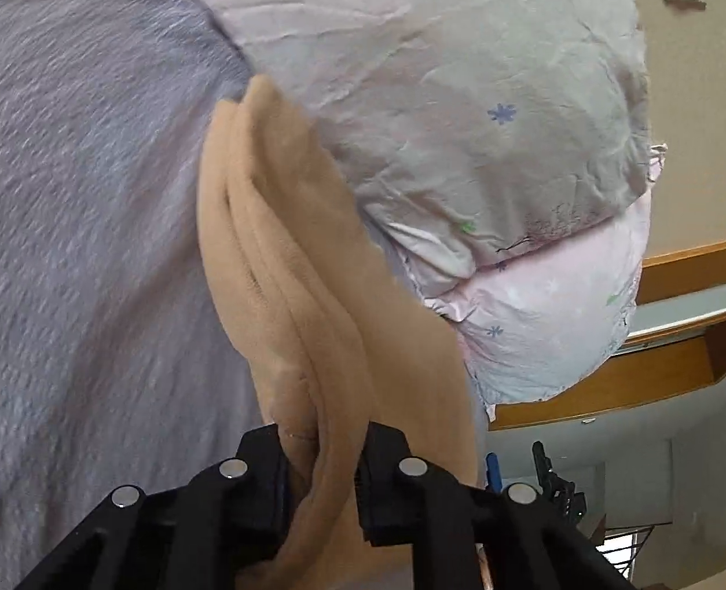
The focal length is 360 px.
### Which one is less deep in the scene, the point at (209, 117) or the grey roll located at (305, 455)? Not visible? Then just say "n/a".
n/a

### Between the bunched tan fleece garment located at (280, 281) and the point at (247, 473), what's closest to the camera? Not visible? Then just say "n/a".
The point at (247, 473).

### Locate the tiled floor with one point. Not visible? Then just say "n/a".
n/a

